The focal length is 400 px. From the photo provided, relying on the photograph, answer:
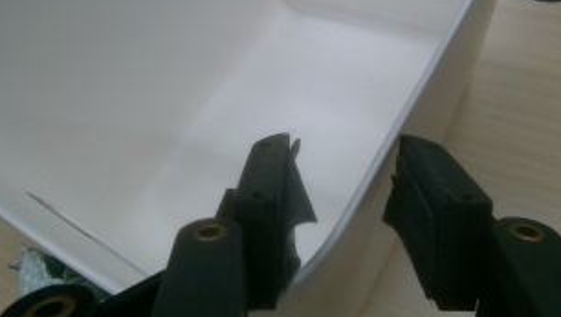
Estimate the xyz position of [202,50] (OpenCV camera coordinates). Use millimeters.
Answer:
(-56, -78, 288)

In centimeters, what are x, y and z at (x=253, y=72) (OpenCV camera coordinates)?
(-2.0, -6.6, 30.6)

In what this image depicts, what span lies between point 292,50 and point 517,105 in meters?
0.166

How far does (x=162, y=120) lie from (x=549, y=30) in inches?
11.24

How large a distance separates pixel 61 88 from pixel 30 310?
0.662ft

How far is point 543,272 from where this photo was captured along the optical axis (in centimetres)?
5.8

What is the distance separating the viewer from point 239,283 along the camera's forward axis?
0.059 m

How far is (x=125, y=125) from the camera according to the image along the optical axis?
261 mm

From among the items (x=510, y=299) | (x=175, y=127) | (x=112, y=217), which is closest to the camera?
(x=510, y=299)

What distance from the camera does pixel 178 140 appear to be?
283 millimetres

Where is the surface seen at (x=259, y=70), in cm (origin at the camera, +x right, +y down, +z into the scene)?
(-1.6, -6.8, 30.6)

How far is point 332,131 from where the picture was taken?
268 mm

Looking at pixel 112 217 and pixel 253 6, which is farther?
pixel 253 6

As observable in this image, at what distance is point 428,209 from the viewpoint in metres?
0.077

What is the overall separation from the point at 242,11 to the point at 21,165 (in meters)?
0.180

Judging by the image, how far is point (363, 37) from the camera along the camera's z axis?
0.989 feet

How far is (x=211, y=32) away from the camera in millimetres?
290

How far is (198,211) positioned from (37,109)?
0.107m

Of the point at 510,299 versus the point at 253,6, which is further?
the point at 253,6

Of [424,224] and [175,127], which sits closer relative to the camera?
[424,224]

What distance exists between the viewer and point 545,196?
22.2 centimetres

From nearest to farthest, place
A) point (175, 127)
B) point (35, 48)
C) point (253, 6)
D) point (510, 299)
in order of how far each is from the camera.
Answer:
point (510, 299) → point (35, 48) → point (175, 127) → point (253, 6)

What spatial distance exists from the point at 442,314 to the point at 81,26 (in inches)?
9.94
